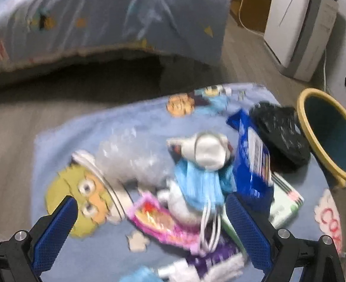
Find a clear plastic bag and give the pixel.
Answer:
(130, 154)

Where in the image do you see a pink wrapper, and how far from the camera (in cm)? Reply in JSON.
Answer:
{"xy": [158, 218], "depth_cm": 22.1}

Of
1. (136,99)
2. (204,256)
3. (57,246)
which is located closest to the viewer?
(57,246)

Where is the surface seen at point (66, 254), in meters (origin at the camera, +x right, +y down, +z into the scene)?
(-0.147, 0.162, 0.189)

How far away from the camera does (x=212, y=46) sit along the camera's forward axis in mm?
508

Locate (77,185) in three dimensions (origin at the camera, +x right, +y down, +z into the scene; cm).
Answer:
(-14.8, 7.0, 25.0)

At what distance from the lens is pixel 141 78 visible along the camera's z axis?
2.448 feet

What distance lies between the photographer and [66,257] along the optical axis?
18.6cm

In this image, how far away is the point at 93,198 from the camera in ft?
0.795

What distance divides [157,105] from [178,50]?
28.8 cm

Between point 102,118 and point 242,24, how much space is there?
1.424 metres

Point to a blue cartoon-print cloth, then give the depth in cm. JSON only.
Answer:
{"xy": [81, 138], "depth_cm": 29.5}

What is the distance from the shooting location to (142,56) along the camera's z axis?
0.586m

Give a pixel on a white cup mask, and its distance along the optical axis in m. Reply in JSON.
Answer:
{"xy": [208, 150], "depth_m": 0.230}

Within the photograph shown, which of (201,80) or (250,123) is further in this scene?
(201,80)

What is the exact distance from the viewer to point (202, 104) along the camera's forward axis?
343 mm

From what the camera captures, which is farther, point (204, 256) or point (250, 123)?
point (250, 123)

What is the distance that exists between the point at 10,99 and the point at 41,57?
41.3 cm

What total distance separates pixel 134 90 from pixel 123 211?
56.9 cm

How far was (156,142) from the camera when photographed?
11.79 inches

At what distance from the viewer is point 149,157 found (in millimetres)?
246
